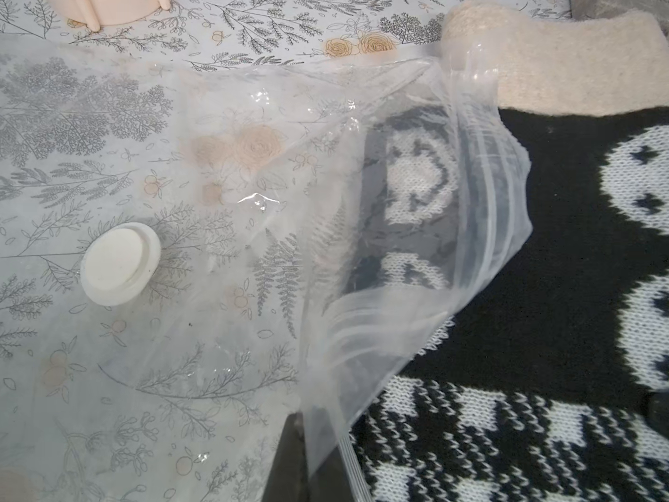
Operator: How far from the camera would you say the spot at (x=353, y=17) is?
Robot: The camera sees the spot at (x=353, y=17) at a depth of 34.1 centimeters.
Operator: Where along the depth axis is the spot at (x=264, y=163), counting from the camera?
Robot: From the viewpoint of this photo, the spot at (x=264, y=163) is 25.8 centimeters away.
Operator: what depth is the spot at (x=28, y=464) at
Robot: The camera is separated from the spot at (x=28, y=464) by 16.3 centimeters.
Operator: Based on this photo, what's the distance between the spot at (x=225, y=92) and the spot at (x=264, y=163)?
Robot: Going straight from the spot at (x=225, y=92) to the spot at (x=264, y=163) covers 7.9 centimeters.
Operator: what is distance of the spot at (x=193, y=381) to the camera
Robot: The spot at (x=193, y=381) lies at roughly 19.4 centimeters from the camera.
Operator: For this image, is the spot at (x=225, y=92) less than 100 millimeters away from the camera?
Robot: nope
